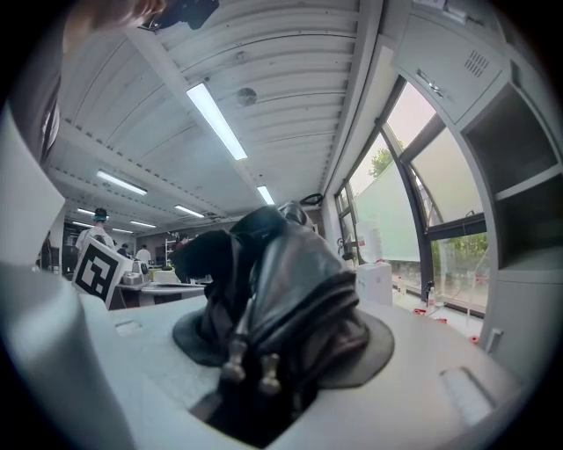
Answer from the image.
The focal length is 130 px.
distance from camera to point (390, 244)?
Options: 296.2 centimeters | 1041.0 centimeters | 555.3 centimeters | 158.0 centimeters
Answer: 158.0 centimeters
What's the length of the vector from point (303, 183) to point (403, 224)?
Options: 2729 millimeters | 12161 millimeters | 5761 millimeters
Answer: 2729 millimeters
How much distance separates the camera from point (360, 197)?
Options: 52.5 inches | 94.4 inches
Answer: 94.4 inches
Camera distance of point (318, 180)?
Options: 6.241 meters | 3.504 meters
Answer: 3.504 meters
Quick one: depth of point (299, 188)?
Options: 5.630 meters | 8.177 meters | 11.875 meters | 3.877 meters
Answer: 3.877 meters
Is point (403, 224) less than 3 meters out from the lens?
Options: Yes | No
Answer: Yes
